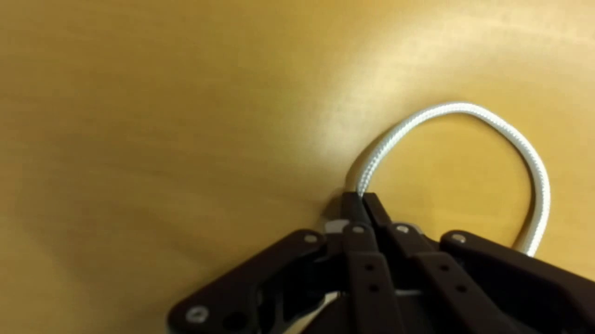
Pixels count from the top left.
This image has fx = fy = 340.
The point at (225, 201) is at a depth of 17.2 centimeters.
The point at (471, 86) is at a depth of 18.4 centimeters.
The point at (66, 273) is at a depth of 16.5 centimeters.
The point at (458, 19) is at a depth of 18.3 centimeters.
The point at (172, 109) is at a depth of 17.0 centimeters.
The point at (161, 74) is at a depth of 17.0 centimeters.
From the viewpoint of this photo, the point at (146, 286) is 16.8 centimeters away.
